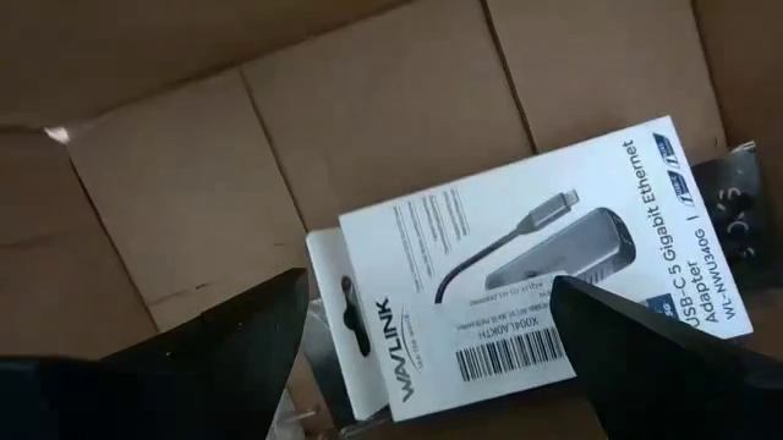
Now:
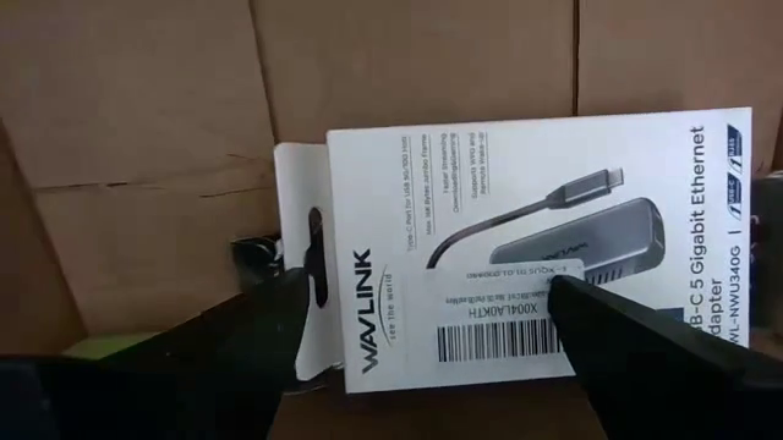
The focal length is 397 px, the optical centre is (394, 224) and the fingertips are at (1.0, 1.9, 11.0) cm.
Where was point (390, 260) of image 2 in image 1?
[405, 303]
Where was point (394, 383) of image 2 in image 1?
[432, 406]
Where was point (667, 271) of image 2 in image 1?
[643, 264]
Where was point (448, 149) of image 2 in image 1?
[430, 208]
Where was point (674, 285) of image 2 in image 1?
[654, 274]
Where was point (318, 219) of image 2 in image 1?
[350, 285]
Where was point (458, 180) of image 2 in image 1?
[443, 229]
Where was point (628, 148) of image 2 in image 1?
[574, 172]
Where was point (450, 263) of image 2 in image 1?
[453, 296]
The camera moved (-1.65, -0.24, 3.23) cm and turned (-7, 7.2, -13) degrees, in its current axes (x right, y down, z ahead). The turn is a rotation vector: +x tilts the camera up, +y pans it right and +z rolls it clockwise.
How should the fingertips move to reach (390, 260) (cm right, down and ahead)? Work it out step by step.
In image 1: (405, 303)
Lens distortion: small
Without the rotation = (405, 303) rotated by (7, -7.2, 13) degrees = (343, 249)
Parallax in x = 343 − 390 = -47 px
Pixels from centre = 343 − 394 = -51 px
Depth = (focal length × move right − pixels from centre × move ahead) / parallax = (397 × (-1.65) − (-51) × 3.23) / (-47) = (-655.05 − (-164.73)) / (-47) = -490.32 / (-47) = 10.4 cm
Right of the camera = (x − centre x) × depth / focal length = (390 − 394) × 10.4 / 397 = -0.1 cm
Down from the camera = (y − centre y) × depth / focal length = (260 − 224) × 10.4 / 397 = 0.9 cm
Offset = (right, down, depth) − fingertips = (-0.1, 0.9, 10.4) − (1.0, 1.9, 11.0) = (-1.1, -1.0, -0.6) cm
Between the fingers? maybe
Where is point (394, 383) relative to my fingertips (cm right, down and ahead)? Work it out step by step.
In image 1: (432, 406)
Lens distortion: small
Without the rotation = (432, 406) rotated by (7, -7.2, 13) degrees = (347, 349)
Parallax in x = 347 − 394 = -47 px
Pixels from centre = 347 − 394 = -47 px
Depth = (focal length × move right − pixels from centre × move ahead) / parallax = (397 × (-1.65) − (-47) × 3.23) / (-47) = (-655.05 − (-151.81)) / (-47) = -503.24 / (-47) = 10.7 cm
Right of the camera = (x − centre x) × depth / focal length = (394 − 394) × 10.7 / 397 = 0.0 cm
Down from the camera = (y − centre y) × depth / focal length = (383 − 224) × 10.7 / 397 = 4.3 cm
Offset = (right, down, depth) − fingertips = (0.0, 4.3, 10.7) − (1.0, 1.9, 11.0) = (-1.0, 2.4, -0.3) cm
Between the fingers? no
